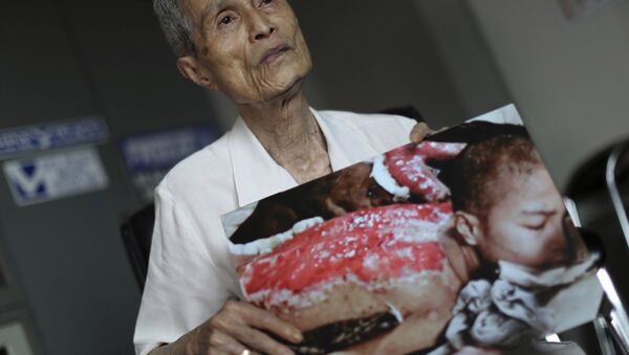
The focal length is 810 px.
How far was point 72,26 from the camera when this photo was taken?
3.91 meters

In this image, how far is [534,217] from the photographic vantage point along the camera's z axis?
1076 millimetres

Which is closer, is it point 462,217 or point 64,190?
point 462,217

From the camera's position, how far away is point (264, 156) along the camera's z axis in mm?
1394

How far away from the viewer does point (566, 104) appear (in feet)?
13.0

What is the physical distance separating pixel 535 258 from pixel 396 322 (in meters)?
0.20

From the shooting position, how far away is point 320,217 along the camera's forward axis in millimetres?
1075

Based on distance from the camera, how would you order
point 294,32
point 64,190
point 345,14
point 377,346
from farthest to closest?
point 345,14 > point 64,190 > point 294,32 > point 377,346

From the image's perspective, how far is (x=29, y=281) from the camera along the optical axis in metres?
3.38

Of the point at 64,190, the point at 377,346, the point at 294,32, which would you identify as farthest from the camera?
the point at 64,190

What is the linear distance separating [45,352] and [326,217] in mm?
2596

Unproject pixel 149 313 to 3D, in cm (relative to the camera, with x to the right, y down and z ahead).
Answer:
(-28, 23, 136)

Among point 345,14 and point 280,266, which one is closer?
point 280,266

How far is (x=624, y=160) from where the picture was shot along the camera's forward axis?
10.5ft

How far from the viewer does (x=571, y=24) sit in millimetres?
3820

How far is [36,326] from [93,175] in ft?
2.49

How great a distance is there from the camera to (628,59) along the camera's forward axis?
359 cm

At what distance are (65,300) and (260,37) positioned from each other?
248 centimetres

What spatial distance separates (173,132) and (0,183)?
95 cm

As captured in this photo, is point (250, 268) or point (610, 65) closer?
point (250, 268)

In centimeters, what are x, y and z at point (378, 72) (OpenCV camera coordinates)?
(39, -64, 494)

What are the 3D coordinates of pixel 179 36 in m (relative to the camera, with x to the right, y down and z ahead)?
(-0.24, -0.25, 1.41)

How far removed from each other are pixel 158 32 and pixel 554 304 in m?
3.51
